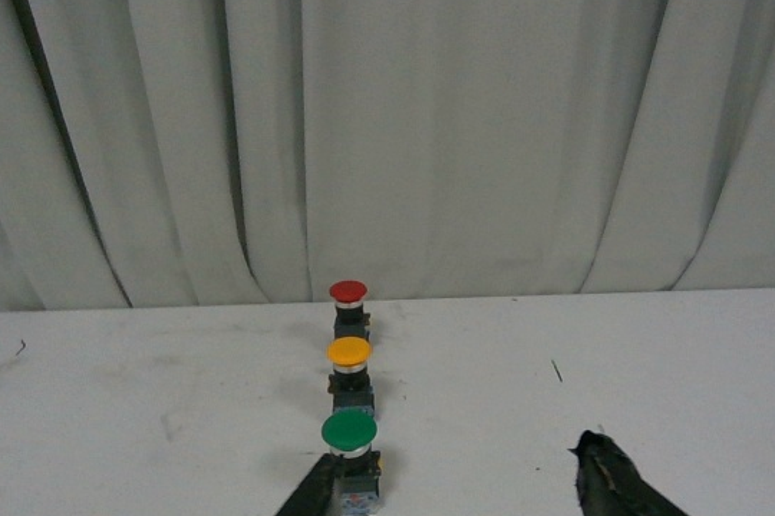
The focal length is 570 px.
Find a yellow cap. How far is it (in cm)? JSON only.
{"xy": [348, 350], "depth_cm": 48.0}
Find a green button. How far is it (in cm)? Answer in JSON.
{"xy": [350, 429], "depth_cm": 39.6}
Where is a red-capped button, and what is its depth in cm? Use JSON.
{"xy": [348, 290], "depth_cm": 58.2}
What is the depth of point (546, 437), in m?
0.492
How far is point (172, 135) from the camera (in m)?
0.576
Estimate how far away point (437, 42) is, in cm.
53.4
